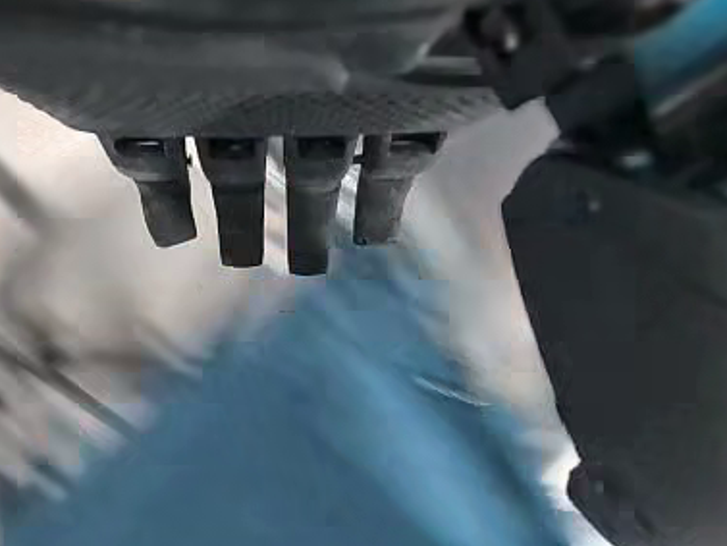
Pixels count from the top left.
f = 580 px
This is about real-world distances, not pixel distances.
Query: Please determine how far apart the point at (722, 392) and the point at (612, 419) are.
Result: The distance is about 18 millimeters.
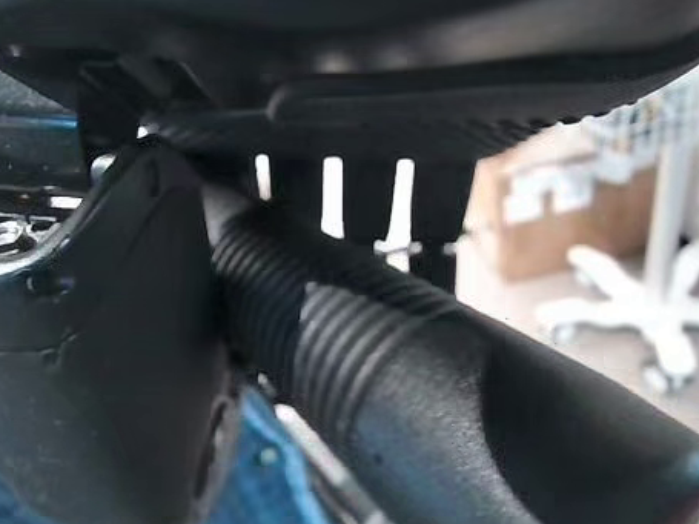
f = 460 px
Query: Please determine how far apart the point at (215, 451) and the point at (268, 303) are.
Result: The distance is about 31 millimeters.
